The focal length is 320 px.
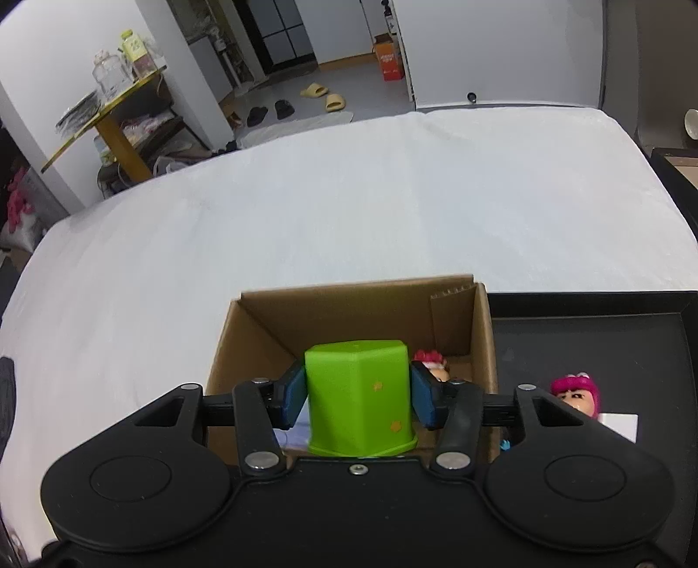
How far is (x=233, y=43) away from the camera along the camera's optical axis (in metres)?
2.055

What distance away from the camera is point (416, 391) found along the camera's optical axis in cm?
11.2

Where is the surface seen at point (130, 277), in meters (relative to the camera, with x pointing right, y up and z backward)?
(-0.356, 0.018, -0.416)

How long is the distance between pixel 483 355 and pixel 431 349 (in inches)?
2.85

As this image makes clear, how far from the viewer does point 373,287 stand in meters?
0.169

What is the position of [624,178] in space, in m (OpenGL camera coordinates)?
(0.316, 0.131, -0.272)

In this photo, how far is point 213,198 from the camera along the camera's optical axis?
465 millimetres

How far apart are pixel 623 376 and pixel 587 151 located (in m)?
0.296

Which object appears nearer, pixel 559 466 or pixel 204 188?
pixel 559 466

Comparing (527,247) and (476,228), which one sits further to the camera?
(476,228)

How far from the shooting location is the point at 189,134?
4.345 ft

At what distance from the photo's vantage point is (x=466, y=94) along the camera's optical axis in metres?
1.114

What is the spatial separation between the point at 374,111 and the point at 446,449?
160.3cm

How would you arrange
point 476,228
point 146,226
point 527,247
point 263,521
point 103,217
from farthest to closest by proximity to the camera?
point 103,217
point 146,226
point 476,228
point 527,247
point 263,521

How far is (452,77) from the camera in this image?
1.067 metres

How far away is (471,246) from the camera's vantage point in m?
0.279

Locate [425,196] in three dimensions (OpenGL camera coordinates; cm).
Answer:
(7.2, 9.8, -33.3)

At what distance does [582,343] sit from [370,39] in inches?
93.50

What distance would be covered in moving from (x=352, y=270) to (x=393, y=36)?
1727 mm

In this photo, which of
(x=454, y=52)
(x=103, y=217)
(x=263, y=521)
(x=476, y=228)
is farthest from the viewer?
(x=454, y=52)

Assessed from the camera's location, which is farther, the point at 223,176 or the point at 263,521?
the point at 223,176

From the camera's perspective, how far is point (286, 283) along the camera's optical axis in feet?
1.029

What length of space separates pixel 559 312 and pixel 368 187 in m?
0.252
